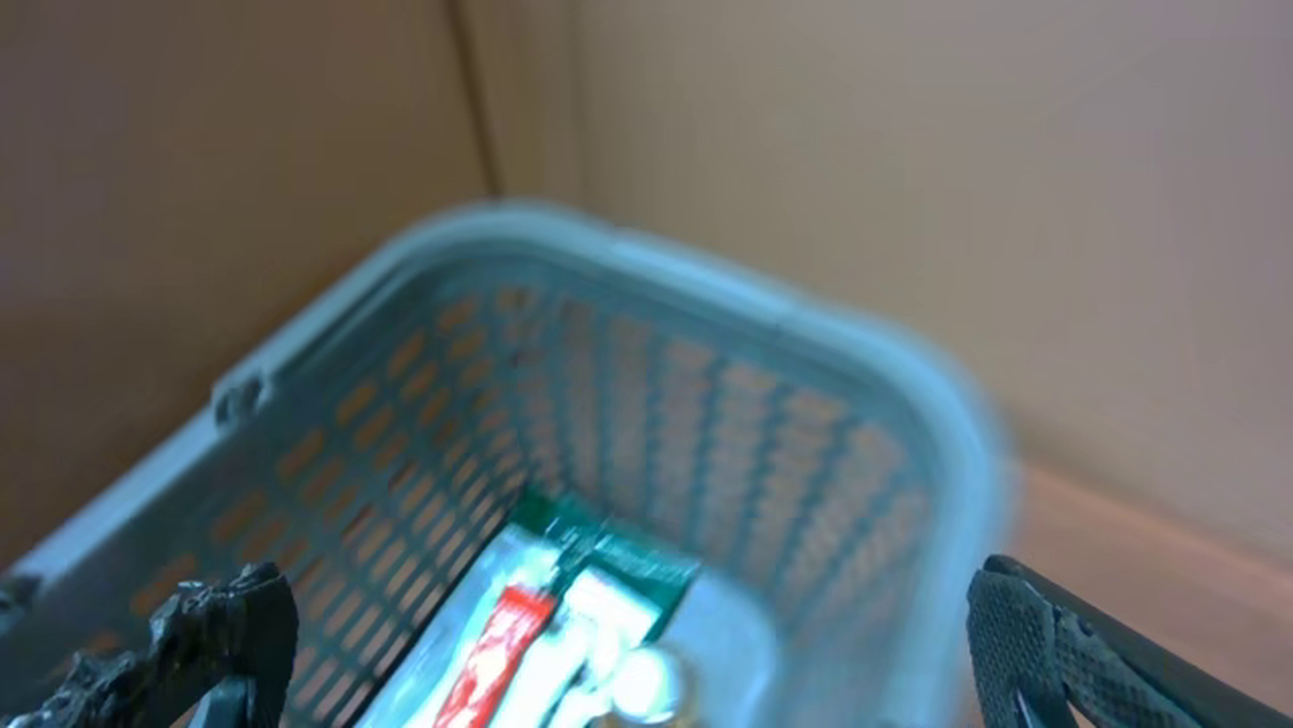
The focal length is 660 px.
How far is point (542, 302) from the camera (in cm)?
35.2
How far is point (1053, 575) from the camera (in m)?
0.501
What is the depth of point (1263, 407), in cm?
43.2
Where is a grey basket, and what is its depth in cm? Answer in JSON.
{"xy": [536, 350], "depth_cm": 38.5}
